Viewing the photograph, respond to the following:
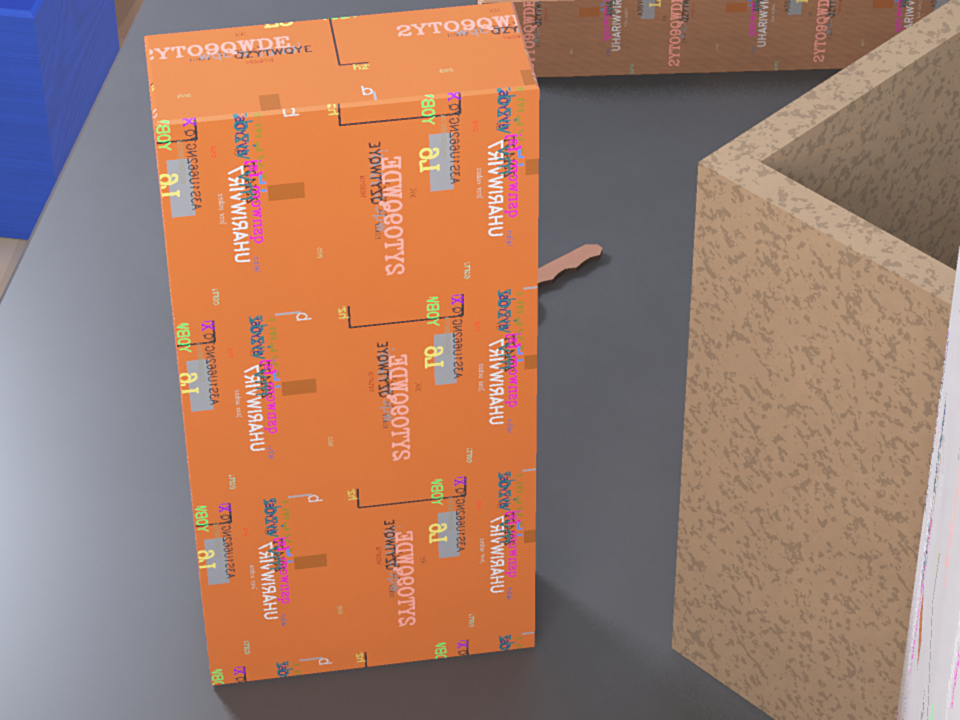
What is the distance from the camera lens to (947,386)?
515mm

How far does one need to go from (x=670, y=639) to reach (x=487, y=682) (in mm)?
54

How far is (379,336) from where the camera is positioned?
0.706m

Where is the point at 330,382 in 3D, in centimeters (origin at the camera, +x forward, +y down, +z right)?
(71.4, 0.6, -3.8)

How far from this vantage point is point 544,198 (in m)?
0.946

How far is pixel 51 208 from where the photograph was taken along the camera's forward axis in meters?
0.944

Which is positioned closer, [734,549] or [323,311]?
[323,311]

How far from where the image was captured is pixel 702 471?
738 millimetres

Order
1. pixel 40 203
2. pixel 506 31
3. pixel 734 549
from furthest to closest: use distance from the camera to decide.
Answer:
pixel 40 203 → pixel 734 549 → pixel 506 31

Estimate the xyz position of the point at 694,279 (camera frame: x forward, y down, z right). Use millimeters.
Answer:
(702, -20, 54)

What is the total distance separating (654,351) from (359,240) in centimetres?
21.9

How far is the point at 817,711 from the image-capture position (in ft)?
2.469

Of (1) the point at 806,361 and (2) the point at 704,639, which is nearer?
(1) the point at 806,361

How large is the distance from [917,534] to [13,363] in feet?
1.064

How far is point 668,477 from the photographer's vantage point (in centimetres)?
84.2

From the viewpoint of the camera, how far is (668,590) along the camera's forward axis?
0.807m

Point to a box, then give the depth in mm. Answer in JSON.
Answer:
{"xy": [355, 332], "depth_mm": 704}

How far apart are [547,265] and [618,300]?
0.027 meters
